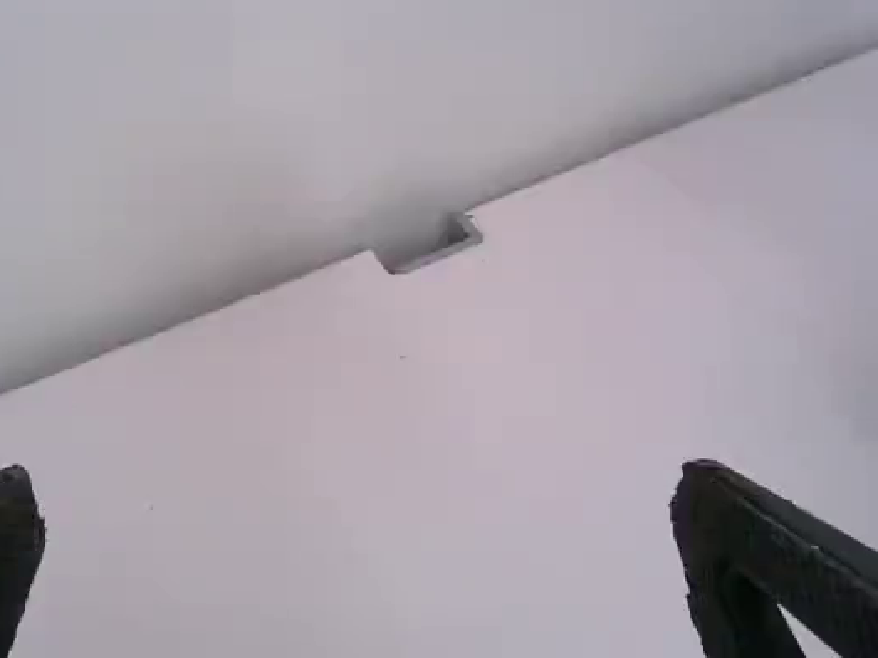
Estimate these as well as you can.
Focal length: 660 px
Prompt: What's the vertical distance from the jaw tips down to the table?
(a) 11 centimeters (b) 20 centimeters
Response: (b)

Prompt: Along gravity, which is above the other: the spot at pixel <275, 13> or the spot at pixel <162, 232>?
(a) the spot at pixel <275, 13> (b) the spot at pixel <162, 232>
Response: (a)

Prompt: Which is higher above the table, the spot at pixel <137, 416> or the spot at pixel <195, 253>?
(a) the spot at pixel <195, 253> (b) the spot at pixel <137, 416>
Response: (a)

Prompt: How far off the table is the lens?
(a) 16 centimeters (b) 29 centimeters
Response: (b)

